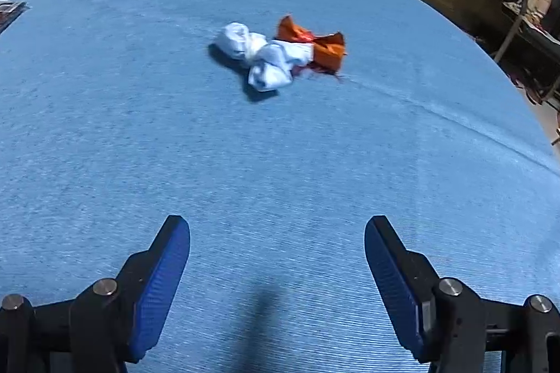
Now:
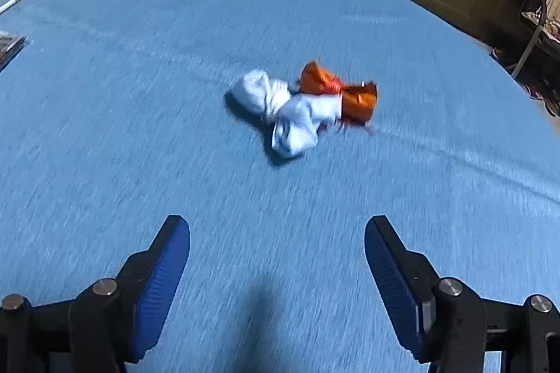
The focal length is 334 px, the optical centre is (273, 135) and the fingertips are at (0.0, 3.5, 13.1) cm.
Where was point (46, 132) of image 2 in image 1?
[44, 77]
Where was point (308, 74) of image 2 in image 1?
[283, 27]
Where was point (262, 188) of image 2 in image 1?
[239, 119]
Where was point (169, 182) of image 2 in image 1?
[157, 113]
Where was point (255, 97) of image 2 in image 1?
[235, 43]
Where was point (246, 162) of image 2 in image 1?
[226, 98]
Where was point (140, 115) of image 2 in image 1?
[131, 62]
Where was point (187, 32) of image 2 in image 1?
out of view
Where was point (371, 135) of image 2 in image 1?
[341, 82]
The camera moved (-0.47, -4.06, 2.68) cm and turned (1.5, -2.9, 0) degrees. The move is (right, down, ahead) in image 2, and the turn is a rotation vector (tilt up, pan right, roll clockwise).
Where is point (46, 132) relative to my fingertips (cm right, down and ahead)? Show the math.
In image 1: (44, 77)
Lens distortion: too large to triangulate
Depth by eye ≈ 21.4 cm
Right of the camera ≈ -17.5 cm
Down from the camera ≈ -0.3 cm
From the fingertips = (right, down, depth) − fingertips = (-17.5, -0.3, 21.4) − (0.0, 3.5, 13.1) = (-17.5, -3.8, 8.3) cm
Between the fingers? no
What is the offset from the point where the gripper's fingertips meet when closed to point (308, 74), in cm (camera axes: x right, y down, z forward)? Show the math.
In image 1: (283, 27)
Lens distortion: too large to triangulate
Depth by eye ≈ 27.2 cm
Right of the camera = (x − centre x) × depth / focal length = (308 − 273) × 27.2 / 334 = 2.9 cm
Down from the camera = (y − centre y) × depth / focal length = (74 − 135) × 27.2 / 334 = -5.0 cm
From the fingertips = (right, down, depth) − fingertips = (2.9, -5.0, 27.2) − (0.0, 3.5, 13.1) = (2.9, -8.5, 14.1) cm
Between the fingers? no
